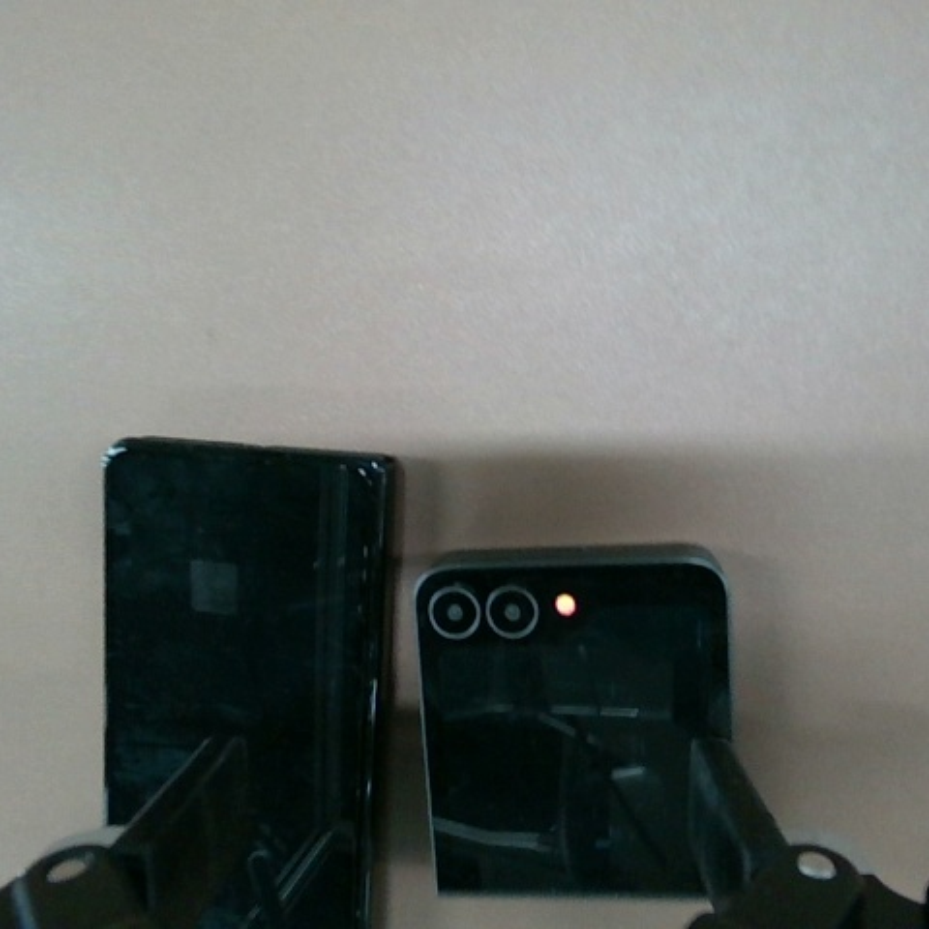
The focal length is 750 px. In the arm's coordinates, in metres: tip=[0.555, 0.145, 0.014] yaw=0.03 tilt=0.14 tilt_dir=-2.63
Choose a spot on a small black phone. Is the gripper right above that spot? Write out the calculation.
Small black phone: at (569, 726)
Spot straight below the gripper: (474, 742)
Error right in the image: about 0.021 m
Error up in the image: about 0.004 m
Image right, in the arm's axes = (cos(yaw), sin(yaw)) = (cos(0.03), sin(0.03)) = (1.000, 0.030)
Image up, in the arm's axes = (-sin(yaw), cos(yaw)) = (-0.030, 1.000)
Move = error right * image right + error up * image up = 0.021 * (1.000, 0.030) + 0.004 * (-0.030, 1.000) = (0.021, 0.005) m
Goal = tip + move = (0.555, 0.145) + (0.021, 0.005) = (0.576, 0.150) m
Length of the move = sqrt(0.021^2 + 0.005^2) = 0.022 m
Lined up (within 0.02 m)? 0.022 >= 0.02, so no
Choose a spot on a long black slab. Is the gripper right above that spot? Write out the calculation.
Long black slab: at (240, 657)
Spot straight below the gripper: (474, 742)
Error right in the image: about -0.059 m
Error up in the image: about 0.016 m
Image right, in the arm's axes = (cos(yaw), sin(yaw)) = (cos(0.03), sin(0.03)) = (1.000, 0.030)
Image up, in the arm's axes = (-sin(yaw), cos(yaw)) = (-0.030, 1.000)
Move = error right * image right + error up * image up = -0.059 * (1.000, 0.030) + 0.016 * (-0.030, 1.000) = (-0.059, 0.014) m
Goal = tip + move = (0.555, 0.145) + (-0.059, 0.014) = (0.496, 0.159) m
Length of the move = sqrt((-0.059)^2 + 0.014^2) = 0.061 m
Lined up (within 0.02 m)? 0.061 >= 0.02, so no
